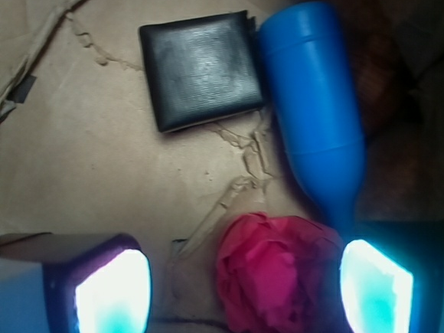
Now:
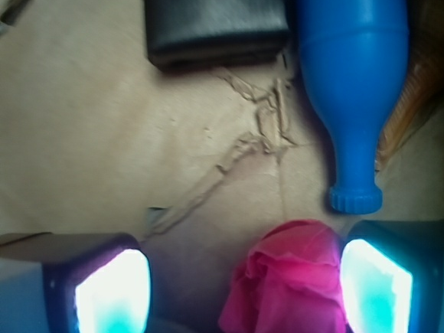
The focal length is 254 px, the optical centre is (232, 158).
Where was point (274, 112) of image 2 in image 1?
[256, 155]
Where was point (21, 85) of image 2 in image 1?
[46, 158]
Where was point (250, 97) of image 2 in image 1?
[237, 144]
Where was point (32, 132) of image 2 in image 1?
[64, 197]
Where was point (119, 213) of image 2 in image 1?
[147, 250]
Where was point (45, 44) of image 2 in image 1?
[60, 119]
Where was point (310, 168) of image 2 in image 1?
[288, 193]
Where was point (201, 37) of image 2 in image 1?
[200, 113]
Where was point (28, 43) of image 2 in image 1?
[44, 120]
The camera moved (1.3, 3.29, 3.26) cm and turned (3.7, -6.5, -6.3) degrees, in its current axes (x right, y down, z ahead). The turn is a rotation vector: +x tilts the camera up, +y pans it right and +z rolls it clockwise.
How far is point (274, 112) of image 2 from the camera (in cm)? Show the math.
In image 1: (256, 155)
Lens distortion: small
With the camera's turn undone = (256, 155) rotated by (-3.7, 6.5, 6.3) degrees = (285, 176)
Shift in y = 176 − 112 = 64 px
Pixels from centre = 176 − 158 = 18 px
Depth = (focal length × move down − pixels from centre × move ahead) ÷ shift = (254 × 3.29 − 18 × 3.26) ÷ 64 = (835.66 − 58.68) ÷ 64 = 776.98 ÷ 64 = 12.1 cm
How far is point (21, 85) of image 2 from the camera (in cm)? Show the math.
In image 1: (46, 158)
Lens distortion: too large to triangulate
Depth ≈ 11.0 cm
